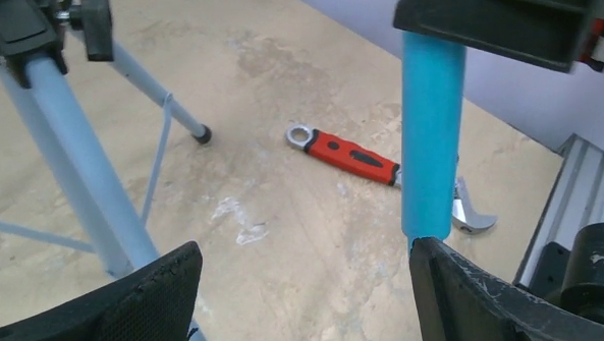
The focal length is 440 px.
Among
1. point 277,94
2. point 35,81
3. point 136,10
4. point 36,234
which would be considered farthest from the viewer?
point 136,10

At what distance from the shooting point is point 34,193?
430mm

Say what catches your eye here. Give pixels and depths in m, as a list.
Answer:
- red-handled wrench (350, 155): 0.492 m

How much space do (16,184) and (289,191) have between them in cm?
26.0

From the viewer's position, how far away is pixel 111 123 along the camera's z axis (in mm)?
490

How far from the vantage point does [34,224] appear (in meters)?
0.412

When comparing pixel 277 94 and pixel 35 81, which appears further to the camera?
pixel 277 94

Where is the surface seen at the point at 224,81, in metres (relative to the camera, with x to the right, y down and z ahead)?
(-0.094, -0.109, 0.551)

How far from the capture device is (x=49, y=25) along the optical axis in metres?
0.161

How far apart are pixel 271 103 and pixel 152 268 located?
43.9 centimetres

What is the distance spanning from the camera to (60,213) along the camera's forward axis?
1.386ft

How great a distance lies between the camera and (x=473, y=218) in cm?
46.7

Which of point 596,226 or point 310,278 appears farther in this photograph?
point 310,278

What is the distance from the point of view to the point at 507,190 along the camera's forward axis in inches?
20.28

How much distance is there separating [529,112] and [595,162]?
0.359 ft

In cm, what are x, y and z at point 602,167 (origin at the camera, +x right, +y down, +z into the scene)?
(40.6, -0.4, 55.7)

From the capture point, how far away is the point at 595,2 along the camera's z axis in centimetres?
15.7

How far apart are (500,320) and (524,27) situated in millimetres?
145
